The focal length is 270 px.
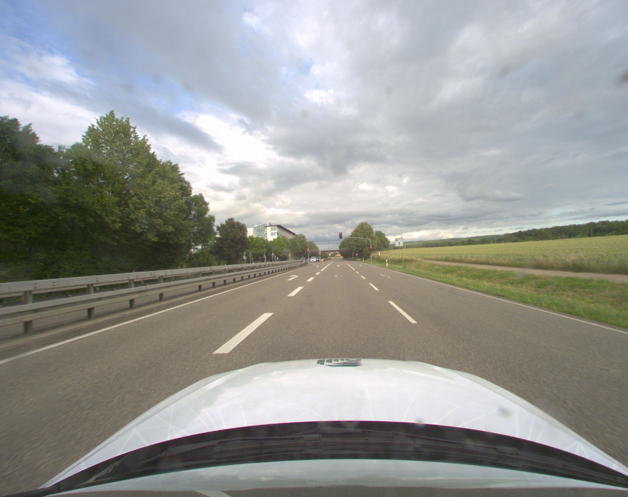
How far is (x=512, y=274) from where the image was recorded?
15.0m

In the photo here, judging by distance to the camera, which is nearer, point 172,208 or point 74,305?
point 74,305

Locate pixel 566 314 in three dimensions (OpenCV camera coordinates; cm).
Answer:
(615, 157, 608)

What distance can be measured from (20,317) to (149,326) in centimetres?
200

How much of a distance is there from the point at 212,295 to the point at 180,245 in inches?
822

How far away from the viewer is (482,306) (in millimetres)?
7480

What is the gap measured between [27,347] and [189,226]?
87.2 ft

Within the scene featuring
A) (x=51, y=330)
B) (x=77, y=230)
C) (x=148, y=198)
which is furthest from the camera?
(x=148, y=198)

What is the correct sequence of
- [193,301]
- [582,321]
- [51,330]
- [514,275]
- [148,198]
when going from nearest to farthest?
[582,321], [51,330], [193,301], [514,275], [148,198]

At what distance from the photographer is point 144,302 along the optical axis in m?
10.0

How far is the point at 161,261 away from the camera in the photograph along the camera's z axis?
28.8m

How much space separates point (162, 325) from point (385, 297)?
6796mm

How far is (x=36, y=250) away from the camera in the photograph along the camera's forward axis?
22104mm

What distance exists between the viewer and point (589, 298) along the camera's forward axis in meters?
8.83

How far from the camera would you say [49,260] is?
18.9m

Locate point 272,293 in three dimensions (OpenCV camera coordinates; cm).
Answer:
(-168, 189, 1151)

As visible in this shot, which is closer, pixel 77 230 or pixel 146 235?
pixel 77 230

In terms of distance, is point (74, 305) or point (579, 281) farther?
point (579, 281)

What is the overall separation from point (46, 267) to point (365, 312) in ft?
72.5

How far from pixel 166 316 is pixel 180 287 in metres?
2.88

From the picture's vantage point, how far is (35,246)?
740 inches

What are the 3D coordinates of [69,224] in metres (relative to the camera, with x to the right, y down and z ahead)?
(-15.51, -1.45, 18.81)

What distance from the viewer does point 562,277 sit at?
459 inches
